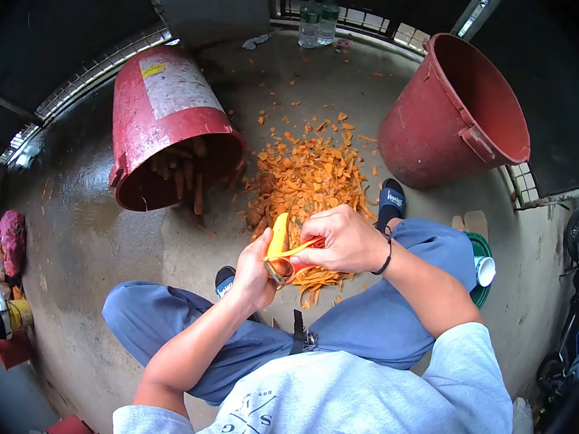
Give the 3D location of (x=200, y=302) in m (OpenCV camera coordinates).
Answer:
(-0.208, 0.200, 0.464)

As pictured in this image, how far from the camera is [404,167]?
0.732 m

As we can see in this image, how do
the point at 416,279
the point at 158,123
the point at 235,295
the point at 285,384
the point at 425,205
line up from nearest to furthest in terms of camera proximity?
the point at 285,384 < the point at 416,279 < the point at 235,295 < the point at 158,123 < the point at 425,205

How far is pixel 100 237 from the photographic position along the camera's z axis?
0.788 m

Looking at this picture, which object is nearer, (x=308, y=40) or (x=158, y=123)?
(x=158, y=123)

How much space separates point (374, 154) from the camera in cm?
85.6

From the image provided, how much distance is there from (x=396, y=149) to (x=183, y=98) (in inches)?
28.29

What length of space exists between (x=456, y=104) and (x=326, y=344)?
0.598m

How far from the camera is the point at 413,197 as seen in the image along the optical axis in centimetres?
81.2

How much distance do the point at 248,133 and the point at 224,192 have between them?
0.880 feet

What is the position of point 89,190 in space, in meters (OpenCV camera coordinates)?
(-1.044, -0.146, 0.808)

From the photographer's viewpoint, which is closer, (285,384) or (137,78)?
(285,384)

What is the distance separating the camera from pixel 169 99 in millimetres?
481

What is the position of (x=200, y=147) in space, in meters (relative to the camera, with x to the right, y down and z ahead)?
(-0.337, -0.270, 0.776)

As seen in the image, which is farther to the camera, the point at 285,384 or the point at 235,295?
the point at 235,295

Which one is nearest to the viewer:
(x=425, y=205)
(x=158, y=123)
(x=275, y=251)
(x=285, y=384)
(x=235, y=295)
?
(x=285, y=384)

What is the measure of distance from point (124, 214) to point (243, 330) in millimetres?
790

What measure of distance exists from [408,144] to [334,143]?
310mm

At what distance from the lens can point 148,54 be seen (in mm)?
510

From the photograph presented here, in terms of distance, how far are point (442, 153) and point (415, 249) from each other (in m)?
0.336

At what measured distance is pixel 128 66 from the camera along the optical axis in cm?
49.1

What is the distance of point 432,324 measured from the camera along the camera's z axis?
0.274 meters

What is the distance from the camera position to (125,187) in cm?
67.8
